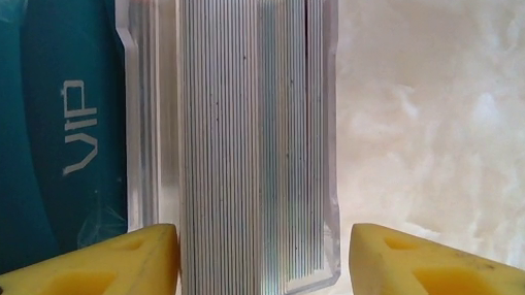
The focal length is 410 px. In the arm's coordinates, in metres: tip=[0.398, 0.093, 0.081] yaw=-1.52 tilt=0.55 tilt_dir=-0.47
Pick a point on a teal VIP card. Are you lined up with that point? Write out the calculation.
Teal VIP card: at (55, 52)
Going straight down, the gripper lands at: (262, 239)
Offset right in the image ≈ -0.045 m
Offset up in the image ≈ 0.043 m
Image right, in the arm's axes = (cos(yaw), sin(yaw)) = (cos(-1.52), sin(-1.52)) = (0.051, -0.999)
Image up, in the arm's axes = (-sin(yaw), cos(yaw)) = (0.999, 0.051)
Move = offset right × image right + offset up × image up = -0.045 × (0.051, -0.999) + 0.043 × (0.999, 0.051) = (0.041, 0.047) m
New position = tip + move = (0.398, 0.093) + (0.041, 0.047) = (0.439, 0.140) m
Distance to move = √(0.041² + 0.047²) = 0.062 m
Lined up (within 0.02 m)? 0.062 ≥ 0.02, so no
